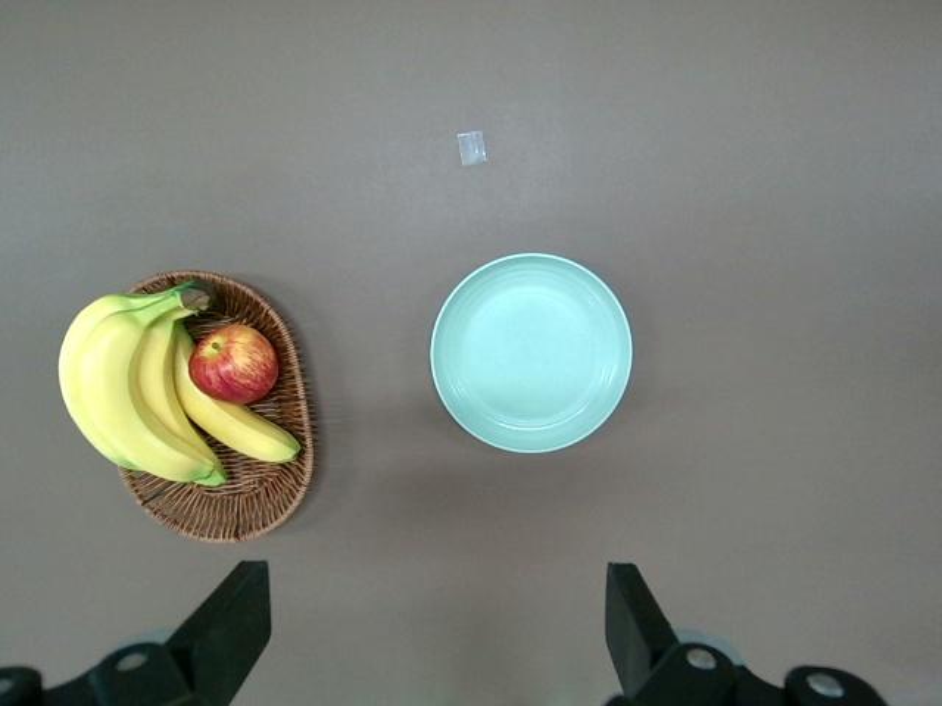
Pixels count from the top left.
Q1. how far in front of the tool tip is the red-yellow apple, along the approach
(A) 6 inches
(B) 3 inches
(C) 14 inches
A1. (C)

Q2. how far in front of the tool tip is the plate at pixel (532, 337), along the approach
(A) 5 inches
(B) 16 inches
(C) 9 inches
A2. (B)

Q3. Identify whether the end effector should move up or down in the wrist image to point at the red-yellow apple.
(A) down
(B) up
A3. (B)

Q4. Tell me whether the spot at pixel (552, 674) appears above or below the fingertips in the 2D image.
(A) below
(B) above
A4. (A)

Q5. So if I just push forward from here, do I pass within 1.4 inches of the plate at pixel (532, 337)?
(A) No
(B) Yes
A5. (A)

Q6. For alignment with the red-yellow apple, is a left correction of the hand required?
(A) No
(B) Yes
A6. (B)

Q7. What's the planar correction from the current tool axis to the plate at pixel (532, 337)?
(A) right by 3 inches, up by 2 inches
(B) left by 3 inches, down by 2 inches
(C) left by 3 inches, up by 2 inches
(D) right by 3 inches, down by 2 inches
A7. (A)

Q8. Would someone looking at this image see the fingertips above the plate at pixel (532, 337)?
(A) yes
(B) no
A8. (B)

